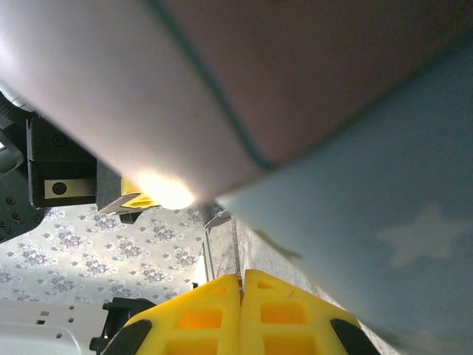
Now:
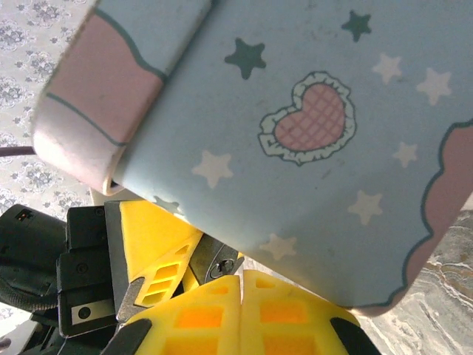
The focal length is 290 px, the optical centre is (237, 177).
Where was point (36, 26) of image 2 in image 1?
out of view
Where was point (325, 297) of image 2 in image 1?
moved
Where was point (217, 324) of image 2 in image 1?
on the gripper
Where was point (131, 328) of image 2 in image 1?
on the gripper
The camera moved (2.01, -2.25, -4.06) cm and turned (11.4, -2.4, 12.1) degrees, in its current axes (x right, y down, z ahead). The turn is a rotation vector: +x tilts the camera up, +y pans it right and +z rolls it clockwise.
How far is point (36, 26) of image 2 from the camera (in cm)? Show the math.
Match in image 1: out of view, so can't triangulate
Depth by eye ≈ 59.7 cm
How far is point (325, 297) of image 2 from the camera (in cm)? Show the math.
Match in image 1: it moved, so can't triangulate
Depth by eye ≈ 7.0 cm
